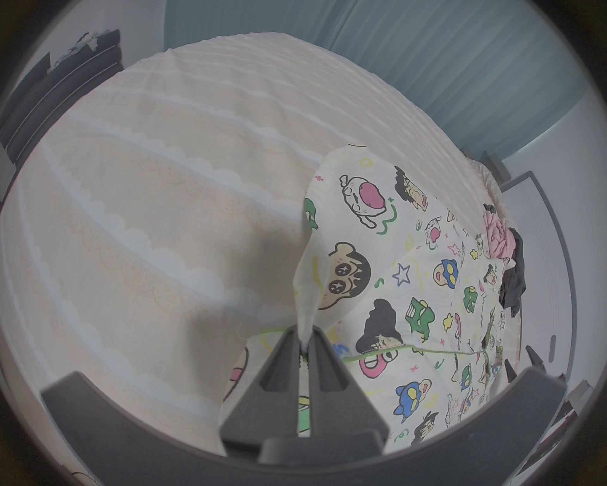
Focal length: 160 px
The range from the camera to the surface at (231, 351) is 8.4 cm.
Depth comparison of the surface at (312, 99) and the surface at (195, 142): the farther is the surface at (312, 99).
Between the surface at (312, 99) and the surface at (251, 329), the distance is 31.6 cm.
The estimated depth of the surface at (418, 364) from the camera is 11.0 cm.
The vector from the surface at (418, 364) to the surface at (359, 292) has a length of 10.2 cm.
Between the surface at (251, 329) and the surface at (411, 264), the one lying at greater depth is the surface at (411, 264).
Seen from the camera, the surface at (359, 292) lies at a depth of 11.1 cm.
